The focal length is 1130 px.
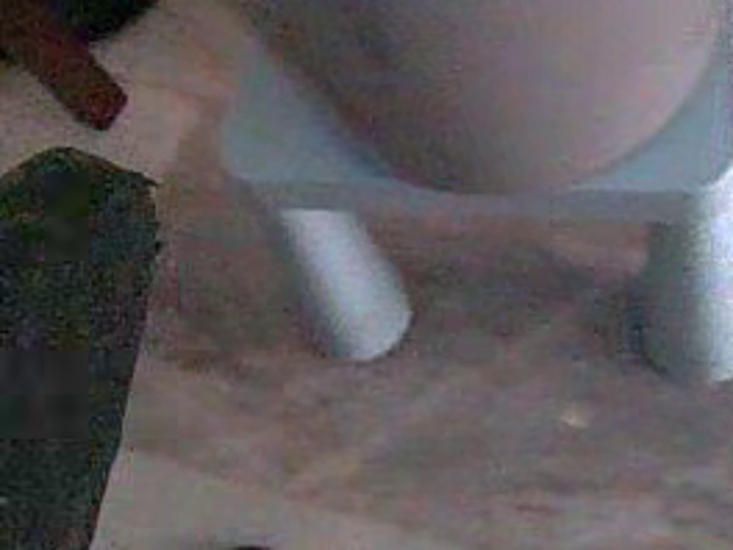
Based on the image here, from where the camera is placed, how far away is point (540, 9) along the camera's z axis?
0.395m

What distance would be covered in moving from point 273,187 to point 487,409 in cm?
29.9

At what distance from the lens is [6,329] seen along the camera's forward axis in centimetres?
7.5

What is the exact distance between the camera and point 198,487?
908 millimetres

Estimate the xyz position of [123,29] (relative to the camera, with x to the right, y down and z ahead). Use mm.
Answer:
(-237, -242, 1095)

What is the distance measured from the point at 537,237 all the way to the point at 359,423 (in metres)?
0.203

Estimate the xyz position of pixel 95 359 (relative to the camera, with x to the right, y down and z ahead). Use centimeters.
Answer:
(-2.1, 0.6, 9.0)

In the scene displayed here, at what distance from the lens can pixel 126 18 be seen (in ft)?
3.573

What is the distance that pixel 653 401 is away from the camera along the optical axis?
2.748 feet

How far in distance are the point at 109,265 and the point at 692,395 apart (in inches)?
31.13

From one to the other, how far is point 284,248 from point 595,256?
0.268 meters

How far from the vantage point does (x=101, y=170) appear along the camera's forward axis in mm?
95

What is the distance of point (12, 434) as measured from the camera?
7.5cm

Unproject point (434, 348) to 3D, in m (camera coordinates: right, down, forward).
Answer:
(0.056, 0.057, 0.896)

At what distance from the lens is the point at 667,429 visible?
82.8 centimetres

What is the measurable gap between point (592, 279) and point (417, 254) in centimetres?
14.5

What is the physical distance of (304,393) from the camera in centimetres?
91.2
